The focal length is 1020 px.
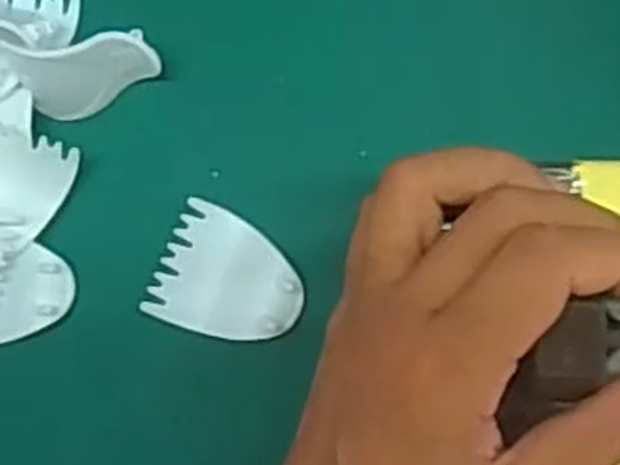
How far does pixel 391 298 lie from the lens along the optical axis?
0.276 meters

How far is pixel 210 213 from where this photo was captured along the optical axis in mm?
328

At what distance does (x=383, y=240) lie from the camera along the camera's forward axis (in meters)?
0.282

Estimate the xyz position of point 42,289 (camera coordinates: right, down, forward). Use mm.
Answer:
(-87, 18, 333)

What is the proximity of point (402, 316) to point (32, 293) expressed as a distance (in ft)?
0.431

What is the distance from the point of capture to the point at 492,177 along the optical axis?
11.25 inches

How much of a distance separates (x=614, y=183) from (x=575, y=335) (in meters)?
0.067

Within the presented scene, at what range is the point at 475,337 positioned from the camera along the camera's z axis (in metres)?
0.251

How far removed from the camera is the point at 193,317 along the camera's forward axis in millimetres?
327

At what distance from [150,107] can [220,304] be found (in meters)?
0.071

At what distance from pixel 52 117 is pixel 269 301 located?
9.4 centimetres

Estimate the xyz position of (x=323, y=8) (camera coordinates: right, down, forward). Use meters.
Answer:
(0.004, -0.074, 0.334)

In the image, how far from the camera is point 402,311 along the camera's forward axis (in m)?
0.271

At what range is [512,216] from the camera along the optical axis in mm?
266

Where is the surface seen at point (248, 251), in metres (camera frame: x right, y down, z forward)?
(-0.020, 0.006, 0.325)

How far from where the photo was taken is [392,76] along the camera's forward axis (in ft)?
1.087
